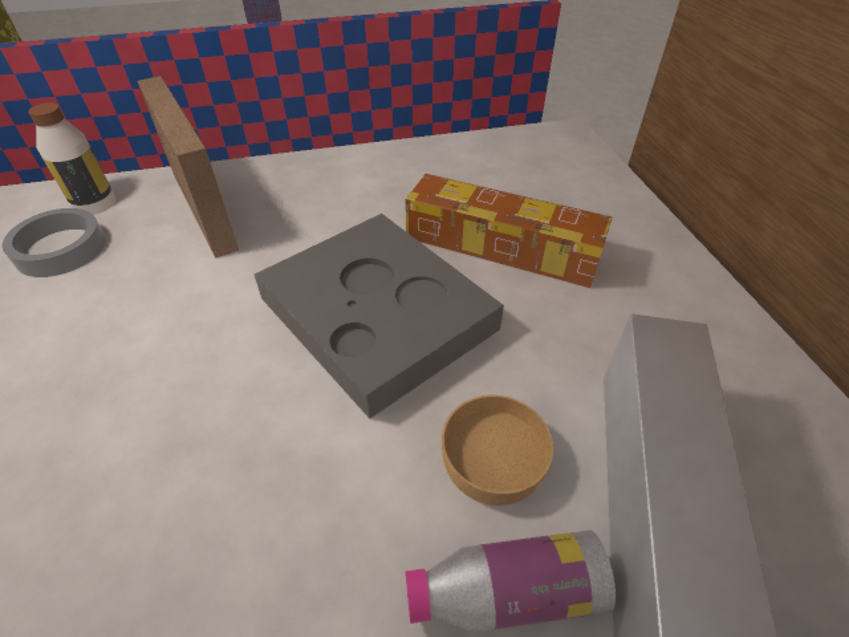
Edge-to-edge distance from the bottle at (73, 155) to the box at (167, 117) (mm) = 77 mm
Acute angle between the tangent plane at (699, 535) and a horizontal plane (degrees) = 0 deg
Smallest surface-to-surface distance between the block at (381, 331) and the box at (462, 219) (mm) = 20 mm
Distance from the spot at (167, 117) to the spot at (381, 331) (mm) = 334 mm
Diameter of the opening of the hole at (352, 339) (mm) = 41 mm
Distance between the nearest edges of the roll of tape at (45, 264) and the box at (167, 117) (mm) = 101 mm
